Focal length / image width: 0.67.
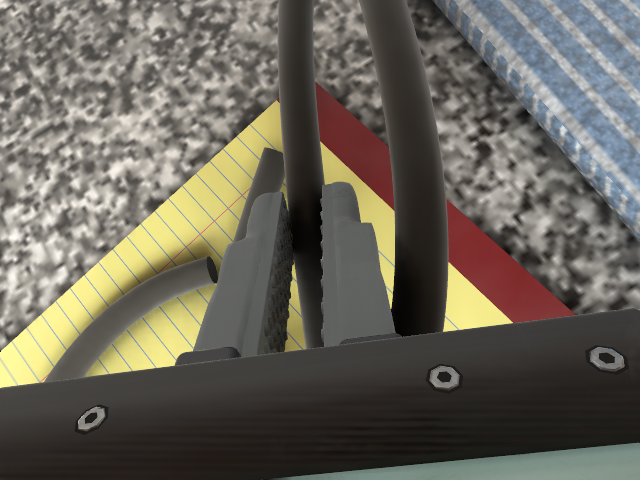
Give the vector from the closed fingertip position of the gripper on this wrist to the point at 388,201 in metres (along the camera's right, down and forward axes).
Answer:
(0.038, -0.009, 0.062)

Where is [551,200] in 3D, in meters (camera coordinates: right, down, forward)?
(0.114, -0.019, 0.214)

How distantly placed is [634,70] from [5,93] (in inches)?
13.49

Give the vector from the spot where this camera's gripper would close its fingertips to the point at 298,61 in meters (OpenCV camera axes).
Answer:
(-0.004, -0.056, 0.008)

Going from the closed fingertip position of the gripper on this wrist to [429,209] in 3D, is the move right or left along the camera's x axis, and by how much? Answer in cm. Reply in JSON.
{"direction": "right", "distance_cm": 3.2}

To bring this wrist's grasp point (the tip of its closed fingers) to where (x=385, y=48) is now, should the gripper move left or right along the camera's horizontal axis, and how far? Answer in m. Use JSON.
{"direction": "right", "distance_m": 0.023}

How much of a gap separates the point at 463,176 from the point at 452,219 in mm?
27

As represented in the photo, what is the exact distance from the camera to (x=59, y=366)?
20.2cm

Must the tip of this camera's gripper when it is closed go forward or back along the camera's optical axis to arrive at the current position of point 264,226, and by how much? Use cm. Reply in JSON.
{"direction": "back", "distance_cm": 2.4}

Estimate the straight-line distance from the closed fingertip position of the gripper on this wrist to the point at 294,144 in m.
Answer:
0.025

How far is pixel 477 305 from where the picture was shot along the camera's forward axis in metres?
0.199

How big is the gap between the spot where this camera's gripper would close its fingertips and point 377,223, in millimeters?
69

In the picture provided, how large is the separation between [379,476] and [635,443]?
0.093 ft

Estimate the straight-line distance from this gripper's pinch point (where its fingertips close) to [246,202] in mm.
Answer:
62

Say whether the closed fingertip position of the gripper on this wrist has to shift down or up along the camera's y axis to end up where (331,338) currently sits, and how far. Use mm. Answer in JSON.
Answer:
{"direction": "down", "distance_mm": 29}

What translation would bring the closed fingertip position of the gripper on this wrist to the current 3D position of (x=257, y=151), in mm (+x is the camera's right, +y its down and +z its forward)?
(-29, -37, 77)

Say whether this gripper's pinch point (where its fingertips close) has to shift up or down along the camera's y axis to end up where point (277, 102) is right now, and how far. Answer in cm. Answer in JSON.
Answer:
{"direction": "up", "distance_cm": 6.4}

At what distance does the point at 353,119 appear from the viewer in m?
0.226

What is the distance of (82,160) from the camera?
250 millimetres

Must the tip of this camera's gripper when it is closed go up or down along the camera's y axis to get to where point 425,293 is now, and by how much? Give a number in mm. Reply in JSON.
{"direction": "down", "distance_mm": 23}
